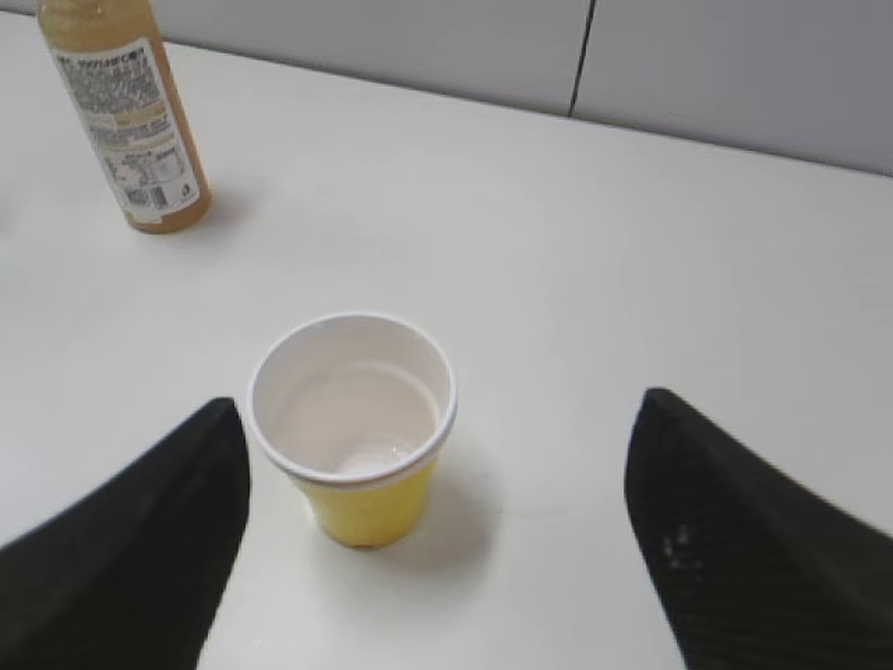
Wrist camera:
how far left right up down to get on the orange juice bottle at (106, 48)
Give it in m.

0.150 left; 0.051 up

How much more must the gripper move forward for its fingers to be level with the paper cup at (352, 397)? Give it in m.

0.149

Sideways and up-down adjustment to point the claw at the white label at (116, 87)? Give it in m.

0.151 left; 0.033 up

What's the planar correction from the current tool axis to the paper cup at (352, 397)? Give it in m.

0.036 left; 0.080 down

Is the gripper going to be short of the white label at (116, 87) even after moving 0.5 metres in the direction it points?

No.

